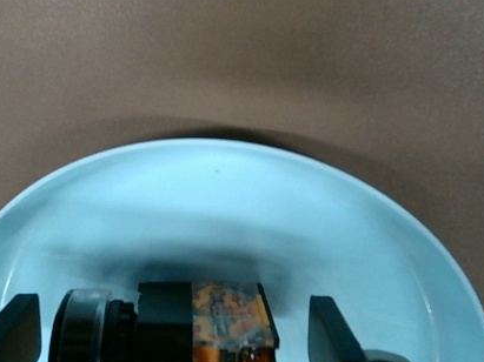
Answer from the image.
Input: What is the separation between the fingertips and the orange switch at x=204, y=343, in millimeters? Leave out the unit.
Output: 38
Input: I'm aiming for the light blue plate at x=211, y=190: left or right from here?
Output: right
